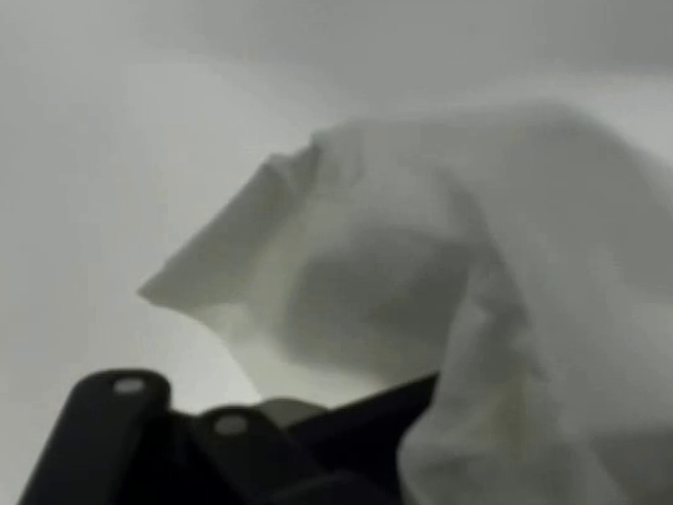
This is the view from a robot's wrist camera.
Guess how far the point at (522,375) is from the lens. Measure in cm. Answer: It's about 12.6 centimeters away.
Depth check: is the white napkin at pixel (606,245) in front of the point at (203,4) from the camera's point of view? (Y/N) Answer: Y
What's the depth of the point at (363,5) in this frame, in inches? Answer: Roughly 7.6 inches.
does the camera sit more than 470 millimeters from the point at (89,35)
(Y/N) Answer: N
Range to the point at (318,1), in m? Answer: About 0.193 meters from the camera.
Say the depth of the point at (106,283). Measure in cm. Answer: Around 22.1 centimeters.
